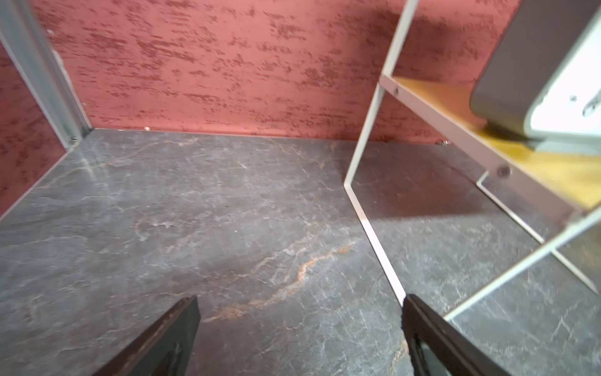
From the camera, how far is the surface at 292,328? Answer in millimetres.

Its depth is about 190 mm.

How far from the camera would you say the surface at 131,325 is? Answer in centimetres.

I'd estimate 17.3 cm.

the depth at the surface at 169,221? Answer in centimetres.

About 24.9 cm from the camera.

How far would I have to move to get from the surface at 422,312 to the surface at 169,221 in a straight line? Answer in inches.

Looks like 10.3 in.

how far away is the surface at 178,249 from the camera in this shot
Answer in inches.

Its depth is about 8.9 in.

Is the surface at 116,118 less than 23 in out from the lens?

yes

